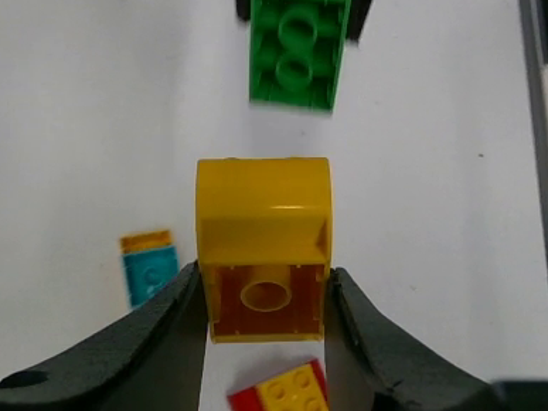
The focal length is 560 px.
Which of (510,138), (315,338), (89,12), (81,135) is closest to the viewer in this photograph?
(315,338)

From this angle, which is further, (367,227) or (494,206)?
(494,206)

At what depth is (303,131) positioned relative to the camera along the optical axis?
1.338ft

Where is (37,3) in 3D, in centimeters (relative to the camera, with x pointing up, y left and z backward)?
(14.4, 16.9, -39.9)

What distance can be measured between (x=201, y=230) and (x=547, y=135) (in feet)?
1.35

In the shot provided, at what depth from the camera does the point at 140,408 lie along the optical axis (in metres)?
0.08

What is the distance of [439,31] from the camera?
0.46 meters

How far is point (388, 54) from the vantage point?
44.6 cm

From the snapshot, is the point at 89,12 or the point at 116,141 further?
the point at 89,12

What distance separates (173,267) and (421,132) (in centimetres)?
22.3

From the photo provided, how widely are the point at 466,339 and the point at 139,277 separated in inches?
8.89

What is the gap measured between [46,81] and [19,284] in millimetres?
139

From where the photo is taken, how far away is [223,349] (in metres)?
0.35

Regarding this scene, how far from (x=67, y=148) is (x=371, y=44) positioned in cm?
24.6

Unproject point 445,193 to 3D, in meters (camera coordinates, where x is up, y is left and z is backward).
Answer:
(0.009, -0.129, -0.414)

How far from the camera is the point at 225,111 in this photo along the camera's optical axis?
401 millimetres

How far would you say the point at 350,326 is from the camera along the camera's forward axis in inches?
3.97

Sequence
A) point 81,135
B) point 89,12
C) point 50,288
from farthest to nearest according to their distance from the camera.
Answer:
point 89,12, point 81,135, point 50,288

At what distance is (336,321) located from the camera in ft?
0.37

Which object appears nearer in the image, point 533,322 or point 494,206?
point 533,322

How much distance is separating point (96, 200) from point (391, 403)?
12.80 inches

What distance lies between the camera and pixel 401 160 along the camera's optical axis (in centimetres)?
41.6

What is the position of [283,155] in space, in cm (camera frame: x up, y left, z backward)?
(3.6, -0.7, -39.8)
